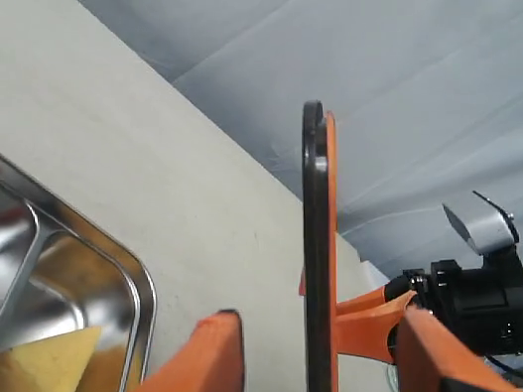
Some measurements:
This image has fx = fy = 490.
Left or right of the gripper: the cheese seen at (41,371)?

left

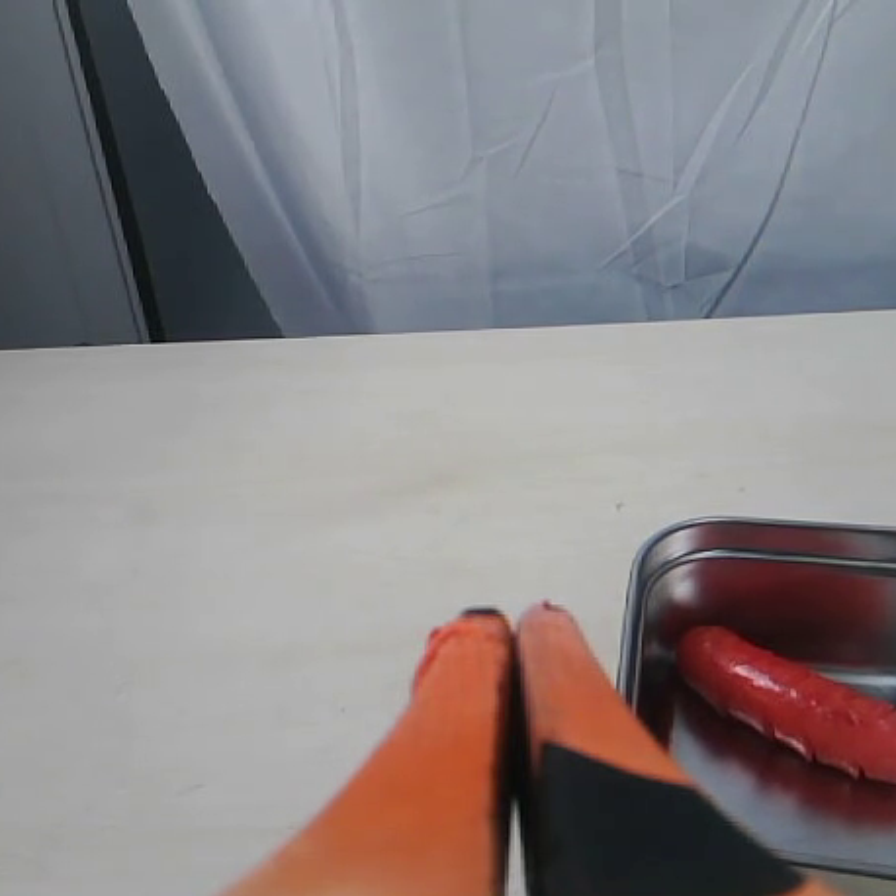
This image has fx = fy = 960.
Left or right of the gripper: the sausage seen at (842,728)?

right

